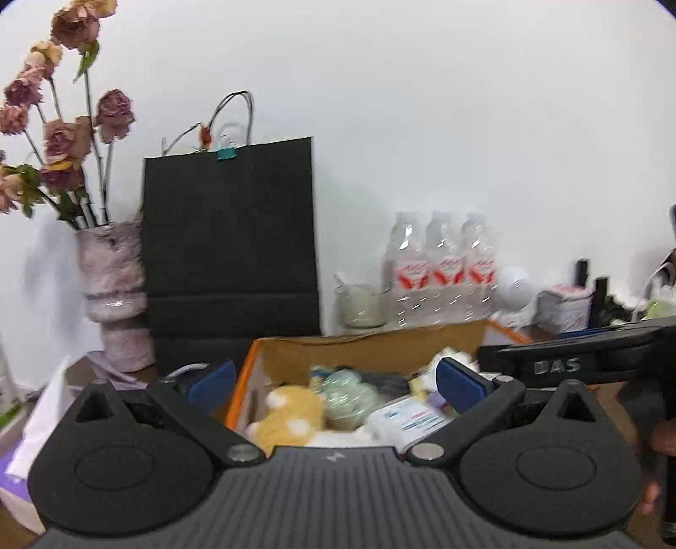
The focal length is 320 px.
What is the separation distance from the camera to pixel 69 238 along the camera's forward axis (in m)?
0.473

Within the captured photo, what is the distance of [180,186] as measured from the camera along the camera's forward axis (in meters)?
0.376

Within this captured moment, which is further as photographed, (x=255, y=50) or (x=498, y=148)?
(x=498, y=148)

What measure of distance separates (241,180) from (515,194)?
482 millimetres

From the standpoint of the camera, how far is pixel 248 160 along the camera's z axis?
0.382 meters

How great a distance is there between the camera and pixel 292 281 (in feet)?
1.329

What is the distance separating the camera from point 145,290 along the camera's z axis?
0.388m

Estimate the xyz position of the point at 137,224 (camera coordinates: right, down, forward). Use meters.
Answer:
(-0.306, -0.090, 0.406)

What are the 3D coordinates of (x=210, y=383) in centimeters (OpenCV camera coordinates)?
(-4.8, 3.8, 10.9)

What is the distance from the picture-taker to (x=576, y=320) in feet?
1.620

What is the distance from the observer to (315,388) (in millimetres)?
333

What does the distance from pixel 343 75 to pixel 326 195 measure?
217 mm

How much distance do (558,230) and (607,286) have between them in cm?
16.0

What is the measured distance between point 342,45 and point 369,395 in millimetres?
546

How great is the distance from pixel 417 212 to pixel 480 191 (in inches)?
5.52

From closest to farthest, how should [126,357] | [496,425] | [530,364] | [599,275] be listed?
1. [496,425]
2. [530,364]
3. [126,357]
4. [599,275]

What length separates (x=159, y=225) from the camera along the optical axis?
0.377m

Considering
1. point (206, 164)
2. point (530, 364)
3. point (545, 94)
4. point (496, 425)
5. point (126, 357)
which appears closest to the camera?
point (496, 425)

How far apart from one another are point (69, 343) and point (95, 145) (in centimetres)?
47.9

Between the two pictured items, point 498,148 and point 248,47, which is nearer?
point 248,47

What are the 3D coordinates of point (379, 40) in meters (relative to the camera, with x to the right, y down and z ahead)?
(0.075, -0.434, 0.438)

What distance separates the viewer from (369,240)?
51.5 centimetres
